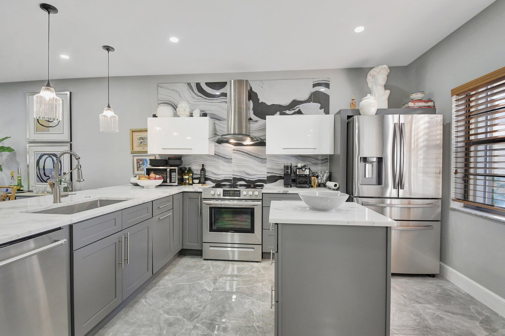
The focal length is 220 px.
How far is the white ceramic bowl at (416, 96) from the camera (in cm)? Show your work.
Endpoints: (409, 96), (424, 94)
Physical size ~ 19.9 cm
Apparent size = sqrt((424 - 409)**2 + (96 - 94)**2) = 15 px
Depth = focal length * physical size / apparent size = 220 * 19.9 / 15 = 291.9 cm
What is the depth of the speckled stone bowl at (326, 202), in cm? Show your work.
Endpoints: (298, 195), (348, 196)
Physical size ~ 33.7 cm
Apparent size = sqrt((348 - 298)**2 + (196 - 195)**2) = 50 px
Depth = focal length * physical size / apparent size = 220 * 33.7 / 50 = 148.3 cm
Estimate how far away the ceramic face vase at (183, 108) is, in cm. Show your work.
Endpoints: (183, 101), (183, 117)
Physical size ~ 23.5 cm
Apparent size = 117 - 101 = 16 px
Depth = focal length * physical size / apparent size = 220 * 23.5 / 16 = 323.1 cm
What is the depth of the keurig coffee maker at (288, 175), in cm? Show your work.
Endpoints: (287, 162), (287, 187)
Physical size ~ 36.6 cm
Apparent size = 187 - 162 = 25 px
Depth = focal length * physical size / apparent size = 220 * 36.6 / 25 = 322.1 cm
